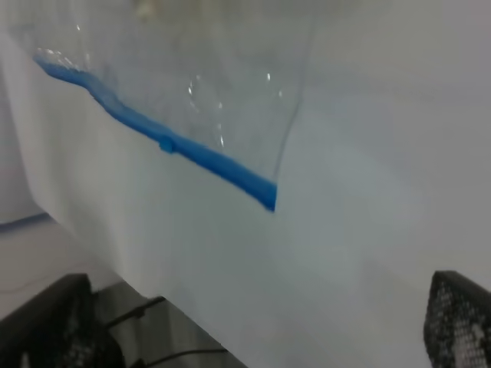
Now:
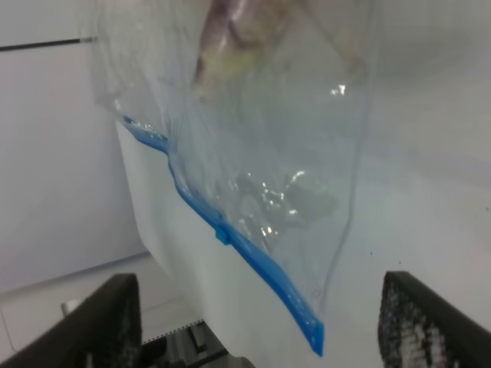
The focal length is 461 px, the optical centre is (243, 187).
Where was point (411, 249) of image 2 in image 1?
[325, 163]
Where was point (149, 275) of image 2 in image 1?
[38, 245]
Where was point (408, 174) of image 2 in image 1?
[326, 99]
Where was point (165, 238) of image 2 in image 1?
[68, 194]
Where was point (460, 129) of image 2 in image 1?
[370, 56]
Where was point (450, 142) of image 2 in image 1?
[362, 68]
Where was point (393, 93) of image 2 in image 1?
[316, 29]
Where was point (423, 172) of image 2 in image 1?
[338, 95]
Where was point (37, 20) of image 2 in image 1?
out of view
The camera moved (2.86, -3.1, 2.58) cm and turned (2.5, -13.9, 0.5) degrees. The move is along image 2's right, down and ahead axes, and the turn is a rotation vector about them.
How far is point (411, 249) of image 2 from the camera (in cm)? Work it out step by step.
Same point in image 1: (325, 163)
Lens distortion: small
With the camera's turn undone = (325, 163) rotated by (-2.5, 13.9, -0.5) degrees = (448, 181)
Shift in y = 181 − 249 = -68 px
Pixels from centre = 181 − 187 = -6 px
Depth = (focal length × move down − pixels from centre × move ahead) / shift = (461 × (-3.1) − (-6) × 2.58) / (-68) = (-1429.1 − (-15.48)) / (-68) = -1413.62 / (-68) = 20.8 cm
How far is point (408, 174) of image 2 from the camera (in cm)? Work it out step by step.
Same point in image 1: (326, 99)
Lens distortion: small
With the camera's turn undone = (326, 99) rotated by (-2.5, 13.9, -0.5) degrees = (447, 113)
Shift in y = 113 − 174 = -61 px
Pixels from centre = 113 − 187 = -74 px
Depth = (focal length × move down − pixels from centre × move ahead) / shift = (461 × (-3.1) − (-74) × 2.58) / (-61) = (-1429.1 − (-190.92)) / (-61) = -1238.18 / (-61) = 20.3 cm
